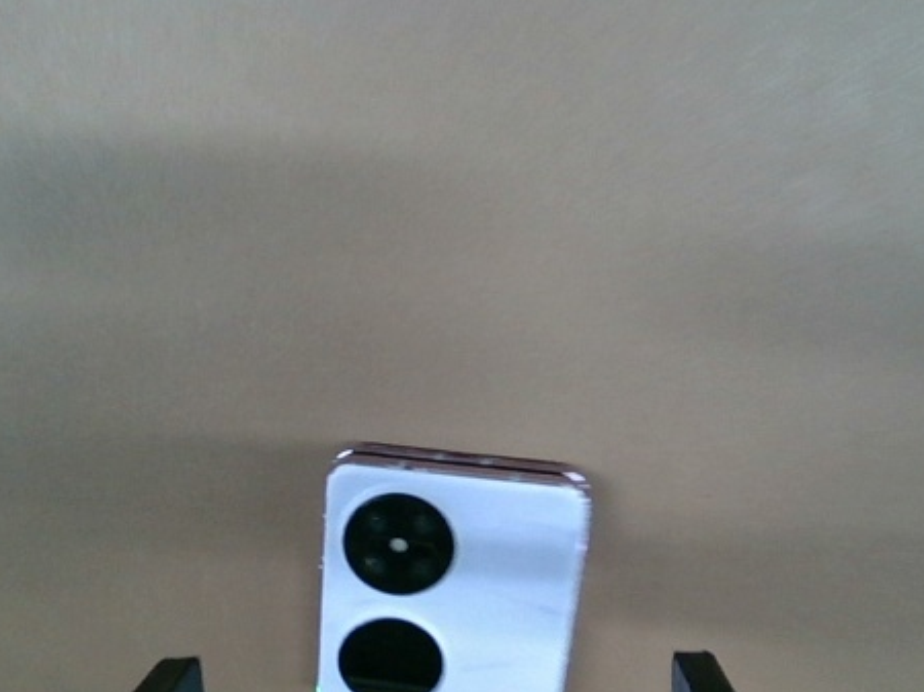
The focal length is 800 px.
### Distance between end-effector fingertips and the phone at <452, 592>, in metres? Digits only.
0.059

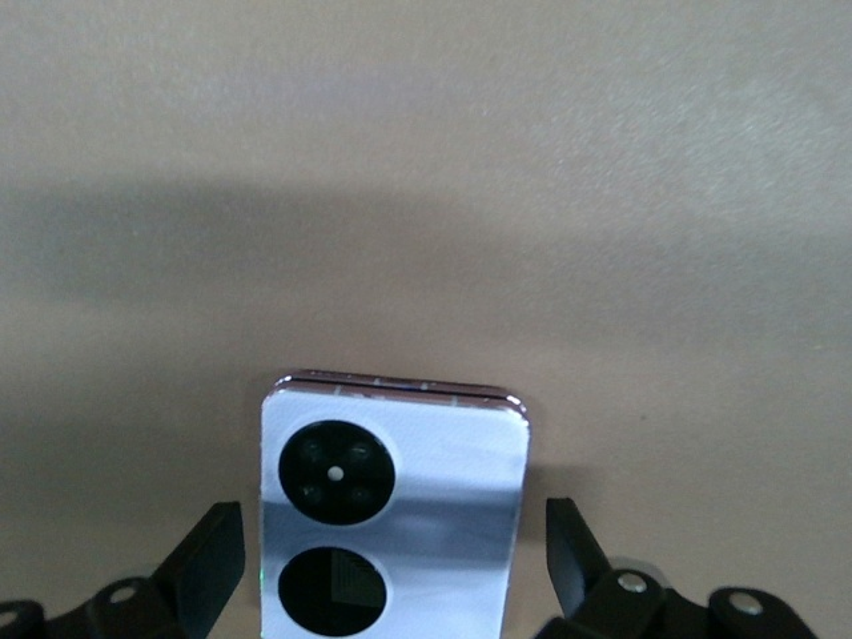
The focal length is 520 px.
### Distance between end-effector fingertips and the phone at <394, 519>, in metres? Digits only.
0.025

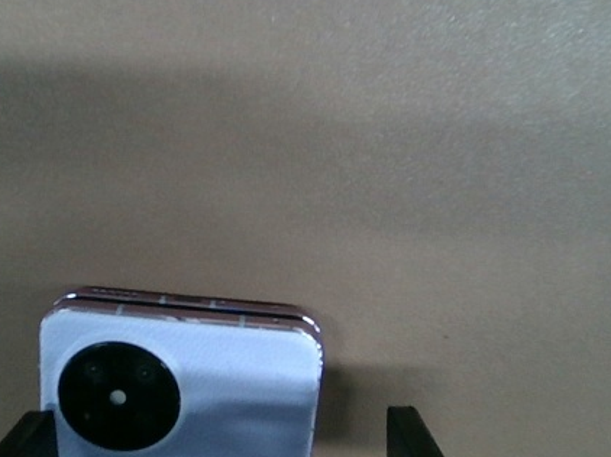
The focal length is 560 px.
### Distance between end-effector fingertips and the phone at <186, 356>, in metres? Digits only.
0.036

